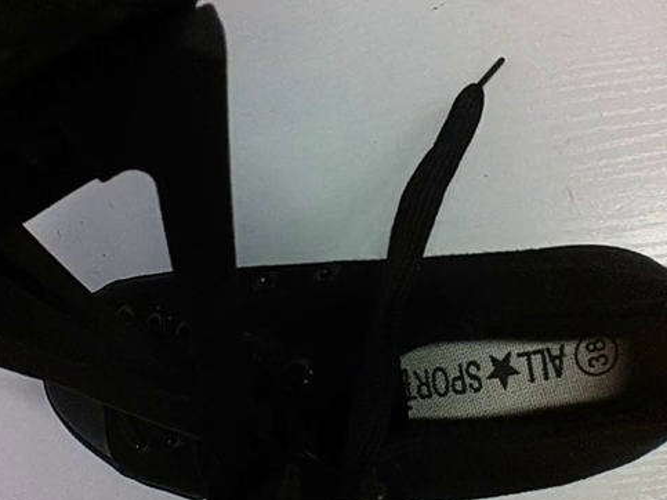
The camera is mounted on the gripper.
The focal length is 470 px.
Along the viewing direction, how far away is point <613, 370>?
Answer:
11.2 centimeters.
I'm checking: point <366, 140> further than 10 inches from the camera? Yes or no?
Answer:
No.
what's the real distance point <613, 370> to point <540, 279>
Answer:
3.8 centimeters.
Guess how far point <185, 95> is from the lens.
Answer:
5.0 centimeters.
